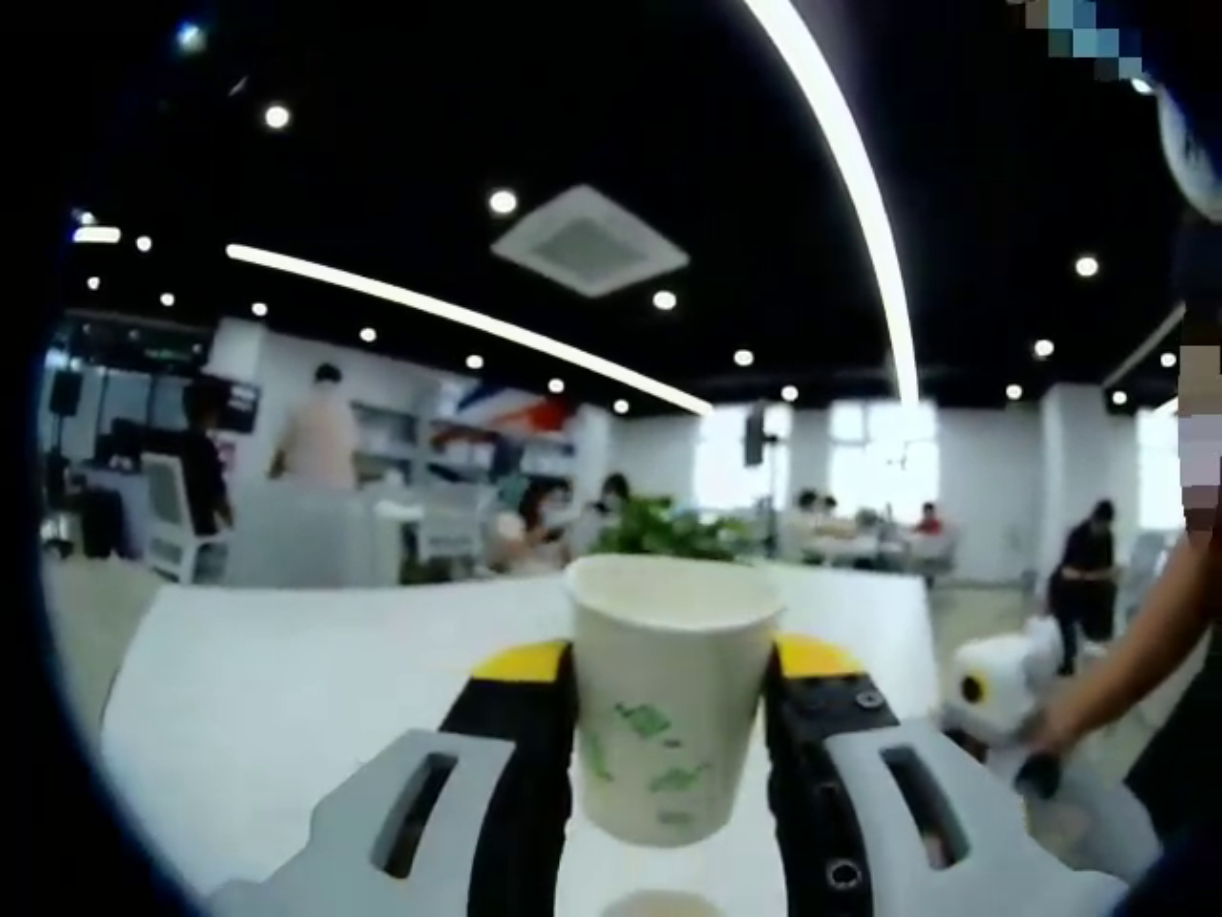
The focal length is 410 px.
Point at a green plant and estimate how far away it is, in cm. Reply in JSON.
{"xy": [652, 526], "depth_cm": 81.6}
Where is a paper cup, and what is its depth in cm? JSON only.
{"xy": [673, 635], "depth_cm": 7.7}
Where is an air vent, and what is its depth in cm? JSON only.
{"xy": [596, 249], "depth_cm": 221.1}
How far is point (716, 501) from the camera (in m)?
5.922
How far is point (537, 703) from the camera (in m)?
0.076
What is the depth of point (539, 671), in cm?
8.7
